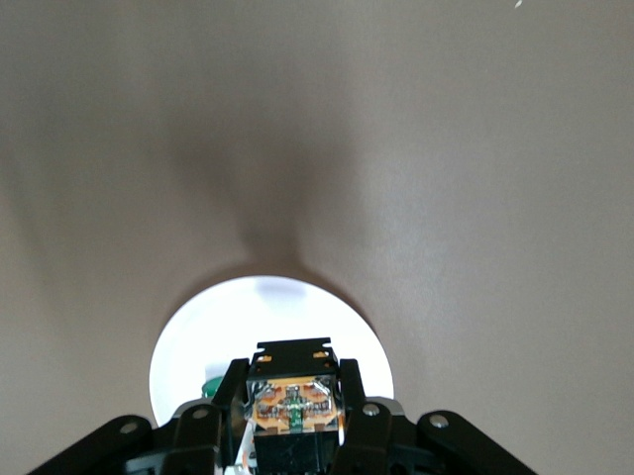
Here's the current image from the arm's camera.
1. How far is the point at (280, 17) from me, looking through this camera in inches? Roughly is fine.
10 in.
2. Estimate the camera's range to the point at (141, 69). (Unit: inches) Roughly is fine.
11 in.
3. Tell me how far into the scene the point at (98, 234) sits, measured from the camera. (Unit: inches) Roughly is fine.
11 in.
